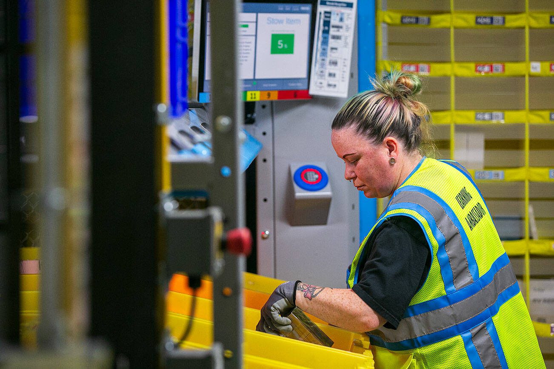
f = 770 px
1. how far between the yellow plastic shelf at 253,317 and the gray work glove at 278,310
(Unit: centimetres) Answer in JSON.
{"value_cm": 14}
